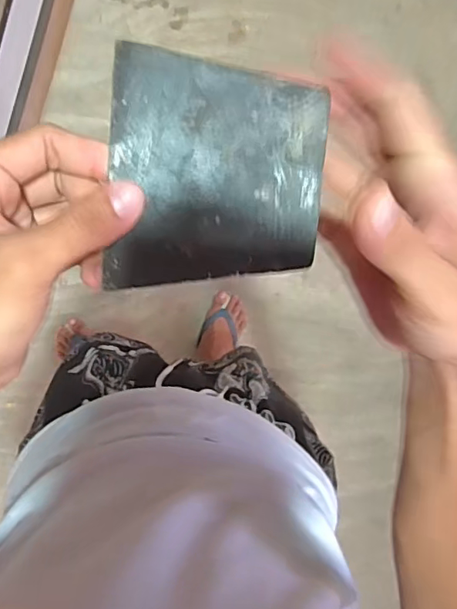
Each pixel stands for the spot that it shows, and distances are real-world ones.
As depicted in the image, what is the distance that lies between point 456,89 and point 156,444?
145.5 centimetres

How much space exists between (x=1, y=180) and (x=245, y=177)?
107 mm

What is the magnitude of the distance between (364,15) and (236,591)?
1572 mm

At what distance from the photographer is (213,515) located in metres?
0.349

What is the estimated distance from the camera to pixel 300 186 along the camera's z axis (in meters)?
0.238

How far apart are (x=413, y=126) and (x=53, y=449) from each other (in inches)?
15.71

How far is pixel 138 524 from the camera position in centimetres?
32.8

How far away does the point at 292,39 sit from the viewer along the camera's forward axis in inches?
56.99

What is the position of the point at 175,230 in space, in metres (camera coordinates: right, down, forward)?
(-0.025, -0.034, 0.240)

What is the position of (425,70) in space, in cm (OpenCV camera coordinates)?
(53.4, -63.9, 150.8)

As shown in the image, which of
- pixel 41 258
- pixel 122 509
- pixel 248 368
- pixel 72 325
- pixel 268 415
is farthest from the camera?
pixel 72 325

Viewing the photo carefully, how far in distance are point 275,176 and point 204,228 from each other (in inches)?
1.51

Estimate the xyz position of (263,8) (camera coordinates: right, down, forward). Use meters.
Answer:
(0.088, -0.781, 1.423)

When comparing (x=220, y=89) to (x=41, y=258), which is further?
(x=220, y=89)

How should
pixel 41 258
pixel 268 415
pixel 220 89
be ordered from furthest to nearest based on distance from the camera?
pixel 268 415, pixel 220 89, pixel 41 258

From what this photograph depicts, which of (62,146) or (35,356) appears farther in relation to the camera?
(35,356)

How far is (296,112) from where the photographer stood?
233mm

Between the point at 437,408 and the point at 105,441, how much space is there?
0.266m

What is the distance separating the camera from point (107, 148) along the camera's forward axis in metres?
0.239

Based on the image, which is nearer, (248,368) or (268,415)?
(268,415)

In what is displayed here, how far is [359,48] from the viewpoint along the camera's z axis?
1497 millimetres

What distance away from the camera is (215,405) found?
52.1 cm

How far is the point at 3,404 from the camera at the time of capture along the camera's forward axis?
54.14 inches
